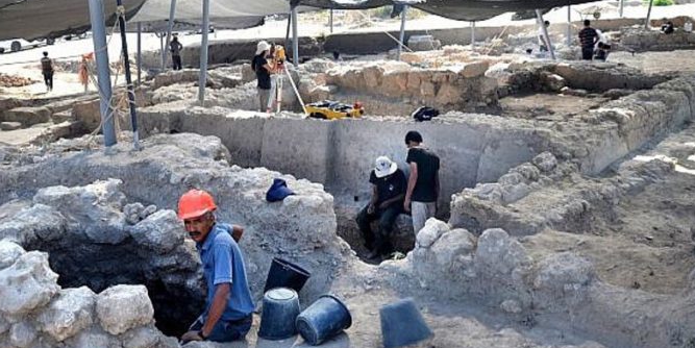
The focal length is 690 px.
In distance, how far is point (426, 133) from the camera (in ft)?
25.6

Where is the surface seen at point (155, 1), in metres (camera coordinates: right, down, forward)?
(-4.03, -3.62, 14.39)

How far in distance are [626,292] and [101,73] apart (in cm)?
446

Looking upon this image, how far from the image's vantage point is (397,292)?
4.48 meters

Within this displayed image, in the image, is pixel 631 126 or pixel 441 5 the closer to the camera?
pixel 631 126

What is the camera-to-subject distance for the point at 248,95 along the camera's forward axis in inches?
445

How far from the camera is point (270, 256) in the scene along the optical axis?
4.93 m

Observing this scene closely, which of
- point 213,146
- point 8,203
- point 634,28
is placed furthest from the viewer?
point 634,28

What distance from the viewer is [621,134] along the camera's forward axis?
24.3 ft

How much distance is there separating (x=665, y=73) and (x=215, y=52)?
50.4 ft

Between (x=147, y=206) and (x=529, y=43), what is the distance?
54.7ft

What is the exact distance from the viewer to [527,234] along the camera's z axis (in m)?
4.81

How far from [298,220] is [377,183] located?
8.05ft

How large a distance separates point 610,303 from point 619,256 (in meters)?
0.74

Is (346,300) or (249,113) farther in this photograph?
(249,113)

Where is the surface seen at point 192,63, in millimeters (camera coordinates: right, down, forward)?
(-5313, -3797, 23436)

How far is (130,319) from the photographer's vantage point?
3341 mm

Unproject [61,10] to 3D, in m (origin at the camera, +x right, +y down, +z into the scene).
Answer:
(-3.75, -2.14, 8.97)

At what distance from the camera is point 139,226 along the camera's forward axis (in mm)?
4740

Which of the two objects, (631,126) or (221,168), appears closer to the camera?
(221,168)

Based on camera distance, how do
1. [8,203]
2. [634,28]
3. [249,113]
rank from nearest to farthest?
[8,203] → [249,113] → [634,28]

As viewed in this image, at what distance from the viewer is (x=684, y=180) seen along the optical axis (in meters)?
6.77

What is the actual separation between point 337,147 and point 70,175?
3451mm
